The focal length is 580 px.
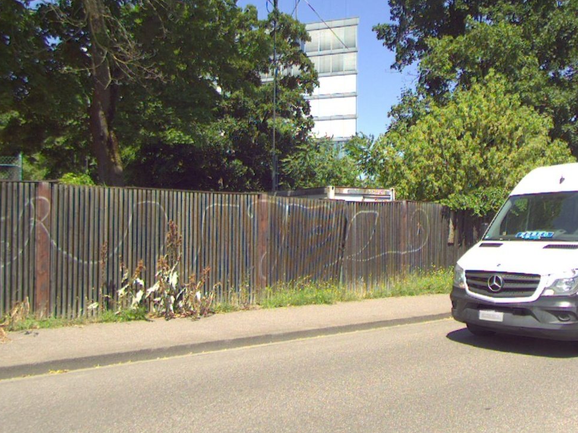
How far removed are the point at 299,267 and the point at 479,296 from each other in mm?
4239

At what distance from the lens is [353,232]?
12657 mm

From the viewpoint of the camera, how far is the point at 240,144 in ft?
103

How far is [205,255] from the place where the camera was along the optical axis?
34.4 feet

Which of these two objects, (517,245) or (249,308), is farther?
(249,308)

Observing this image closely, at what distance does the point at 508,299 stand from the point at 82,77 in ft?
46.0

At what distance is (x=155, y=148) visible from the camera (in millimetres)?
34817

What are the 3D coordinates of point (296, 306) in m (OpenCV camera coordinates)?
(0.13, 1.55, 10.49)

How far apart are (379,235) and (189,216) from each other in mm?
4739

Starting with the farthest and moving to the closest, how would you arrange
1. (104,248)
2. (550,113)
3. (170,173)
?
1. (170,173)
2. (550,113)
3. (104,248)

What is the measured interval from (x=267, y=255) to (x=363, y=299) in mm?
2072

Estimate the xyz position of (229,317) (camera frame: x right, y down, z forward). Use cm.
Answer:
(-95, 153, 916)

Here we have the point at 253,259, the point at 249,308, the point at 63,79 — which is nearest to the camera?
the point at 249,308

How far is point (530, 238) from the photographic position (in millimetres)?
8411

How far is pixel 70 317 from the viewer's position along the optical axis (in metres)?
8.73

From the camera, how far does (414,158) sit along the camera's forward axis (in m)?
21.4

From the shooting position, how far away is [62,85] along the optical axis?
1627 cm

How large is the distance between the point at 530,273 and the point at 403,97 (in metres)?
19.1

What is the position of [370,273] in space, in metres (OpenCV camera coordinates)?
(1.81, 1.20, 12.93)

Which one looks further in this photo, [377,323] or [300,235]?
[300,235]

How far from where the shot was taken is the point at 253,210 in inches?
437

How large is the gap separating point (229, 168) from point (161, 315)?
20504 mm

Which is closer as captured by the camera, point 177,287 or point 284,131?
point 177,287
